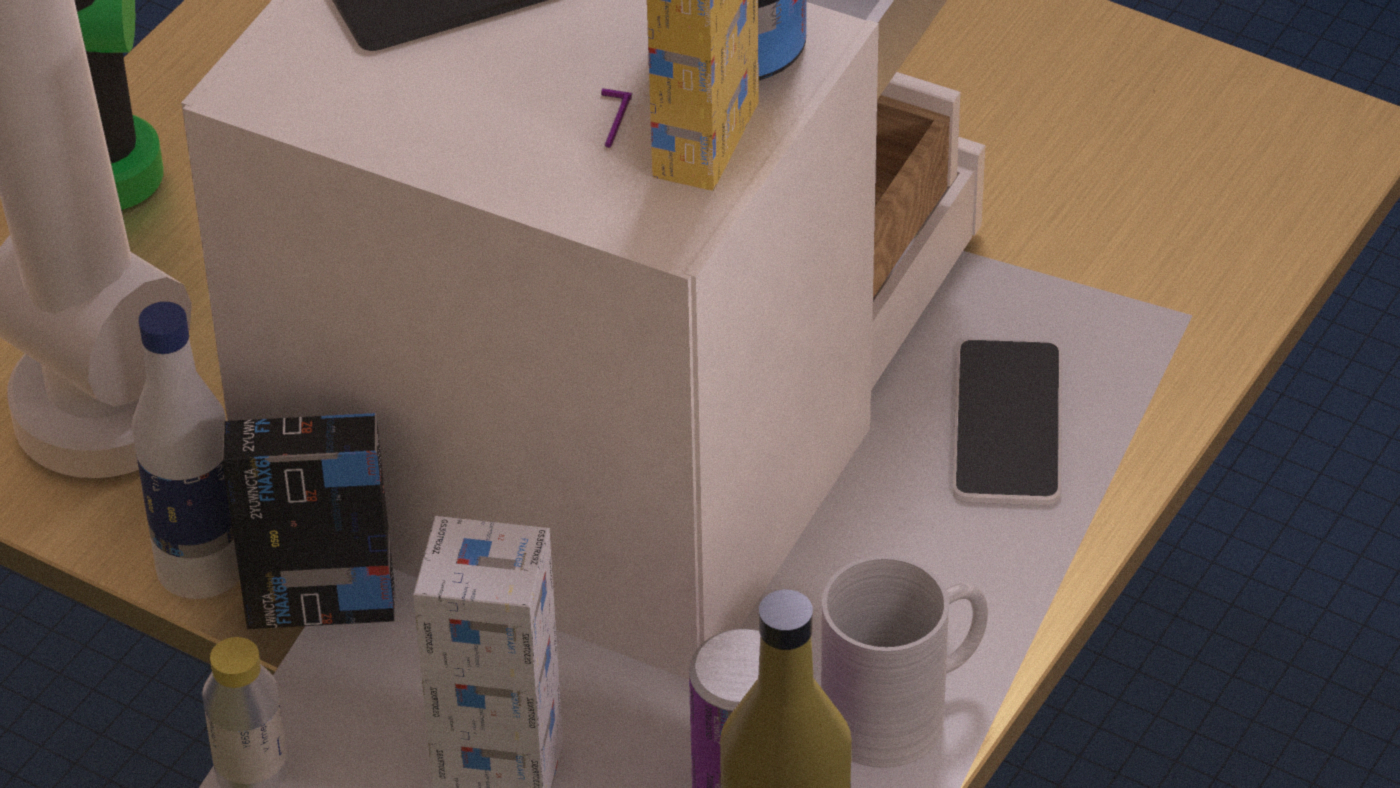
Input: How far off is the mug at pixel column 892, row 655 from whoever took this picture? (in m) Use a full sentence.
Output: The mug at pixel column 892, row 655 lies at roughly 2.46 m from the camera.
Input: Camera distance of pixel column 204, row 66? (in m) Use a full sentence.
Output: The range from the camera to pixel column 204, row 66 is 3.03 m.
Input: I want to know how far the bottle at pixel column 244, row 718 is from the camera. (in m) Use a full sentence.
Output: Relative to the camera, the bottle at pixel column 244, row 718 sits at a depth of 2.48 m.
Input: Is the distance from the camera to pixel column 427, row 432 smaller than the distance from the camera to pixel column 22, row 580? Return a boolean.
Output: True
